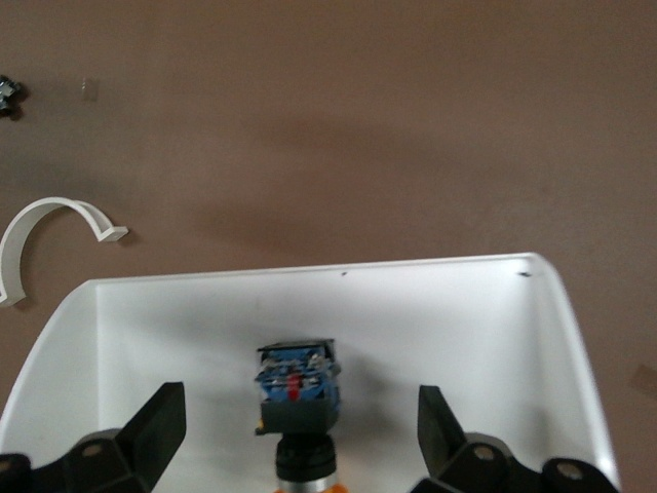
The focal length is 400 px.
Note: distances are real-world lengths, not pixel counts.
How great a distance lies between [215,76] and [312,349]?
38.6 cm

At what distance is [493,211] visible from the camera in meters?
0.39

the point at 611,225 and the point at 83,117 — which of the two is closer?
the point at 611,225

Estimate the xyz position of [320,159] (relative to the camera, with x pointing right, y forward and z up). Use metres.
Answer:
(-0.011, 0.430, 0.095)

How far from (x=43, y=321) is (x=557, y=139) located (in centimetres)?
62.5

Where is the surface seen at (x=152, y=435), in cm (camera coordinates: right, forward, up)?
(-5.5, 12.2, -5.8)

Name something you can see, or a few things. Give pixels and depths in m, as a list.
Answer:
- yellow button [298,394]: 0.178 m

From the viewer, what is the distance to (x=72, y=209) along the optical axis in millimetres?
489

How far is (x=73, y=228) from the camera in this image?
0.49 meters

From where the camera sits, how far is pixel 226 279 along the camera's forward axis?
0.21 metres

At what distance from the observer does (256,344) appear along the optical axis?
211mm

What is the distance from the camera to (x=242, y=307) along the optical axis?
0.21 meters

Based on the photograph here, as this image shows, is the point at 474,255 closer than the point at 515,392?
No

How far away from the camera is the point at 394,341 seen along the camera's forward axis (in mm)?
202

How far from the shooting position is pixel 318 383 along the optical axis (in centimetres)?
18.1

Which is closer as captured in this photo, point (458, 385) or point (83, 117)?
point (458, 385)

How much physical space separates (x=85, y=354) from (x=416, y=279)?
0.18 meters

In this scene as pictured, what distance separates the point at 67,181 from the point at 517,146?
0.53m
